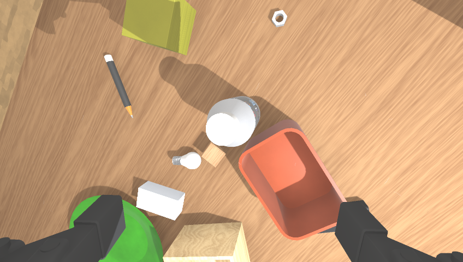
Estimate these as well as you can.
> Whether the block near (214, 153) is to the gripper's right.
No
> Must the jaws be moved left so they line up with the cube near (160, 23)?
Yes
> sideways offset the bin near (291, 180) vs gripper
From here, 8.4 centimeters right.
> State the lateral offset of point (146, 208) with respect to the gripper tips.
Roughly 13.9 centimeters left.
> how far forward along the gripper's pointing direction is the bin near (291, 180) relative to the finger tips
Approx. 19.5 centimeters.
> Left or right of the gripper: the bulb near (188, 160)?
Left, that's it.
